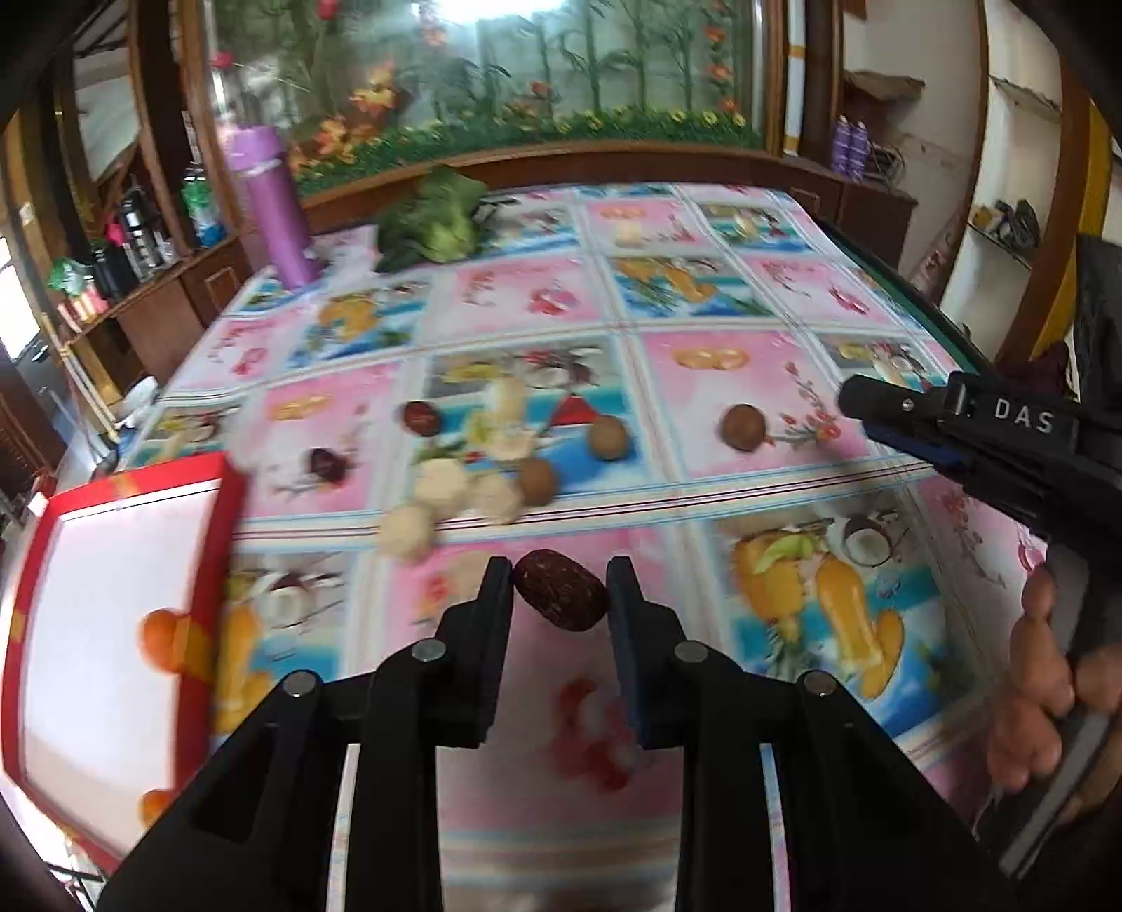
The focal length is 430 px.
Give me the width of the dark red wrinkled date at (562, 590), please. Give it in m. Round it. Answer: about 0.02 m
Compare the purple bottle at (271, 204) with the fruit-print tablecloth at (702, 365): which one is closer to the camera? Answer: the fruit-print tablecloth
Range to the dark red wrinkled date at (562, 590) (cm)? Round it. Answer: about 11 cm
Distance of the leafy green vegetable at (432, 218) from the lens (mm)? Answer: about 355 mm
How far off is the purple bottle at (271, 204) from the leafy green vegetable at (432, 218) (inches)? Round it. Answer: about 9 in
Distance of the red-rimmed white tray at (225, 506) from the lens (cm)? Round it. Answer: about 20 cm
